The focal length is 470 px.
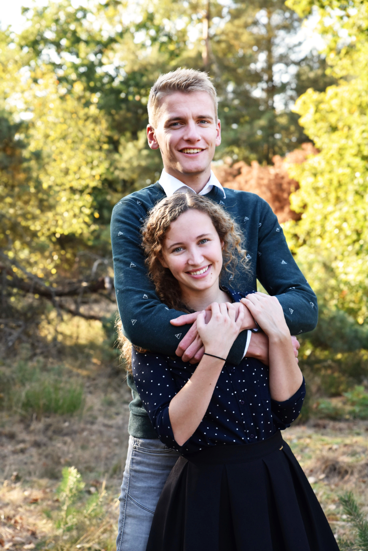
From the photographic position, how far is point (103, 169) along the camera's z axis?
46.0ft

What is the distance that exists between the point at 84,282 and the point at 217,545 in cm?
638

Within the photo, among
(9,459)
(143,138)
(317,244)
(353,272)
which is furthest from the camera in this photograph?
(143,138)

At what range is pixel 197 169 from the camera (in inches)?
71.7

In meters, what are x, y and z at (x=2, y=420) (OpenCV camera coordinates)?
(-1.95, 1.56, 5.04)

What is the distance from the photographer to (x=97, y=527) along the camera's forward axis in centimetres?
293

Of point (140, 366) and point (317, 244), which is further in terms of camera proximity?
point (317, 244)

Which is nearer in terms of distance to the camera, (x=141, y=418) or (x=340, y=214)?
(x=141, y=418)

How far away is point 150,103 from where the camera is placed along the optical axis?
1.91 meters

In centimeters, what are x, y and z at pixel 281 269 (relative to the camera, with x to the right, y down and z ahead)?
(37, -2, 176)

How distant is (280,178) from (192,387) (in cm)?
1106

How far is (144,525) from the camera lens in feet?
5.50

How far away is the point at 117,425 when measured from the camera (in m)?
5.25

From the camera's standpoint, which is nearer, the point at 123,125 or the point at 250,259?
the point at 250,259

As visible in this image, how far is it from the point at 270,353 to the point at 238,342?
12 centimetres

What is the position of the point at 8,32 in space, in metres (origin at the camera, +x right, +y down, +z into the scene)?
(-5.99, -8.30, 15.99)

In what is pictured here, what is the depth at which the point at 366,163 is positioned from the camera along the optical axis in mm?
6266

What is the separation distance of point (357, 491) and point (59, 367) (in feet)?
13.6

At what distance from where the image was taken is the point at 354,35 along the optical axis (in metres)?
6.17

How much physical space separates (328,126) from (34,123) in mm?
9170

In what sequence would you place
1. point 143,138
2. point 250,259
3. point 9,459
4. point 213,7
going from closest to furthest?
point 250,259 < point 9,459 < point 143,138 < point 213,7

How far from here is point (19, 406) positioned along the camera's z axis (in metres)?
5.11

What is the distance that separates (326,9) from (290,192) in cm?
577
